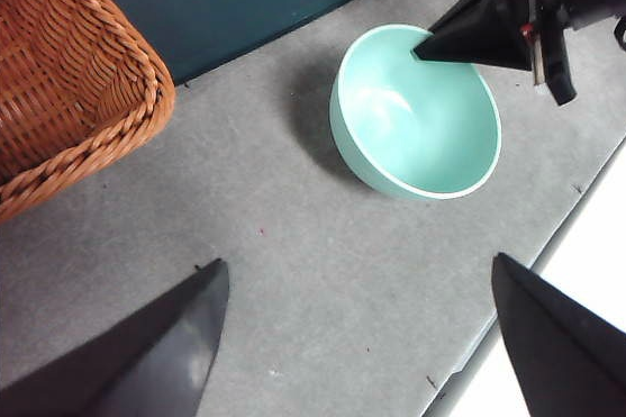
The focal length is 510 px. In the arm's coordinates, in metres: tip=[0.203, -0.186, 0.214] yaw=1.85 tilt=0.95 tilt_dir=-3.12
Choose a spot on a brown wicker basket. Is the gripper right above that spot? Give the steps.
Brown wicker basket: pixel (85, 91)
Going straight down, the gripper lands at: (245, 378)
Error right in the image: about -0.111 m
Error up in the image: about 0.141 m
Image right, in the arm's axes = (cos(yaw), sin(yaw)) = (cos(1.85), sin(1.85)) = (-0.276, 0.961)
Image up, in the arm's axes = (-sin(yaw), cos(yaw)) = (-0.961, -0.276)
Move = error right * image right + error up * image up = -0.111 * (-0.276, 0.961) + 0.141 * (-0.961, -0.276) = (-0.105, -0.146) m
New position = tip + move = (0.203, -0.186) + (-0.105, -0.146) = (0.098, -0.332) m
Length of the move = sqrt((-0.105)^2 + (-0.146)^2) = 0.180 m
Lined up (within 0.02 m)? 0.180 >= 0.02, so no
